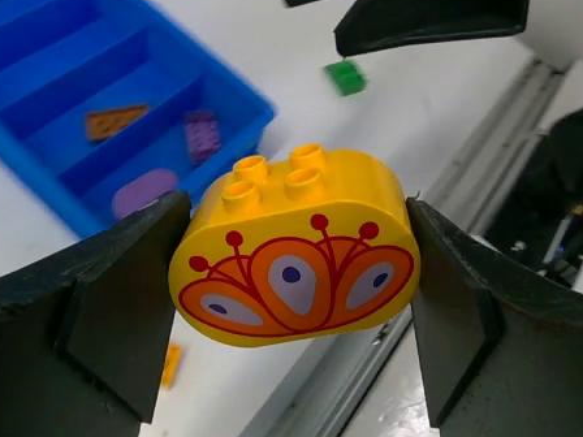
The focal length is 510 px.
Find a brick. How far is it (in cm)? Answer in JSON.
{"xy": [296, 249], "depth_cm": 12.1}
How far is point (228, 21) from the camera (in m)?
0.64
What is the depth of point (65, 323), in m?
0.08
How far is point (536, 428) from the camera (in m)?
0.07
